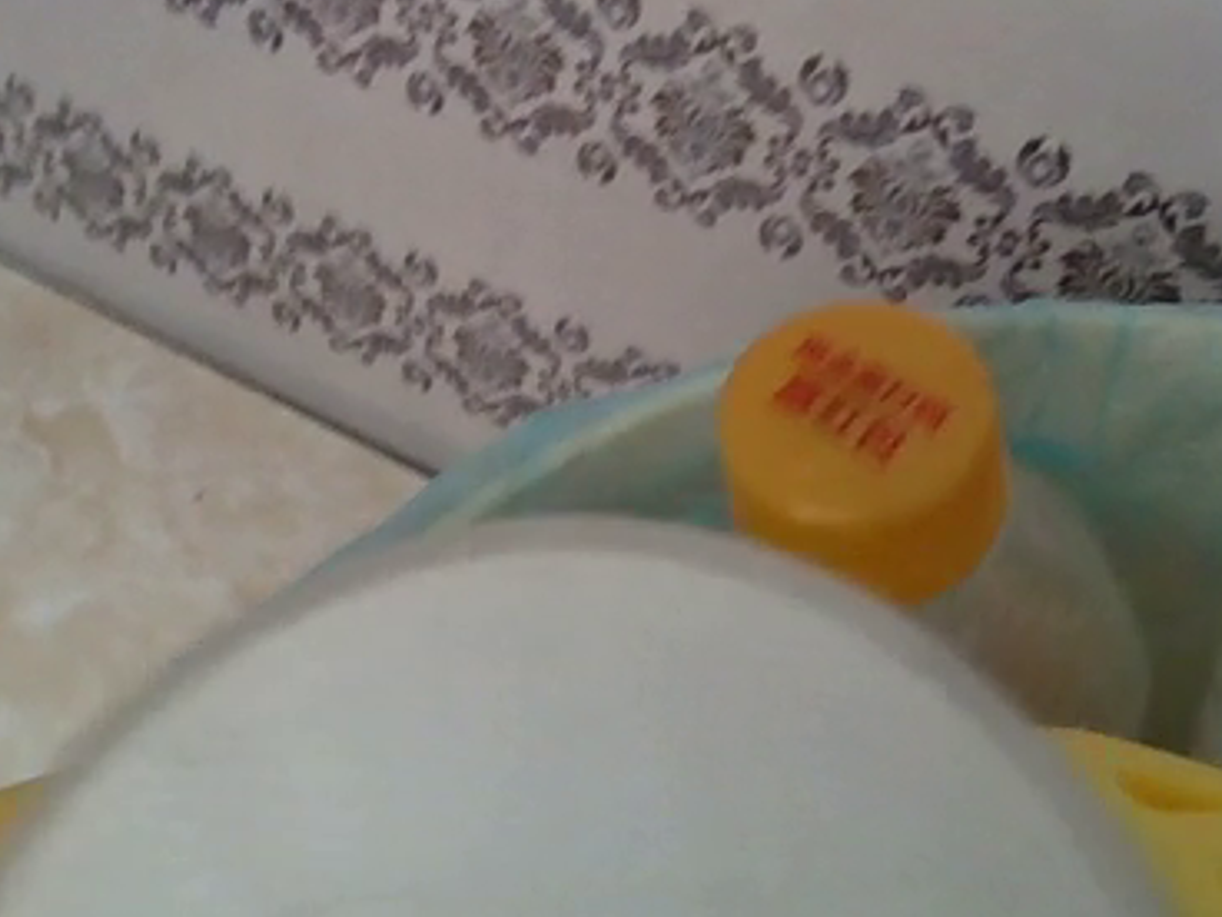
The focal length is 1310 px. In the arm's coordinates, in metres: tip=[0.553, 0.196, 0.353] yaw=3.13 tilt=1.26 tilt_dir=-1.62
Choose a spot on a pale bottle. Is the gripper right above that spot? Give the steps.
Pale bottle: pixel (562, 818)
Where the gripper would land: below the image
Error right in the image ≈ -0.008 m
Error up in the image ≈ -0.019 m (as if seen from straight overhead; perspective puts the point's pixel above the landing spot)
Image right, in the arm's axes = (cos(yaw), sin(yaw)) = (cos(3.13), sin(3.13)) = (-1.000, 0.012)
Image up, in the arm's axes = (-sin(yaw), cos(yaw)) = (-0.012, -1.000)
Move = error right × image right + error up × image up = -0.008 × (-1.000, 0.012) + (-0.019) × (-0.012, -1.000) = (0.008, 0.019) m
Goal = tip + move = (0.553, 0.196) + (0.008, 0.019) = (0.561, 0.215) m
Length of the move = √(0.008² + 0.019²) = 0.021 m
Lined up (within 0.02 m)? 0.021 ≥ 0.02, so no
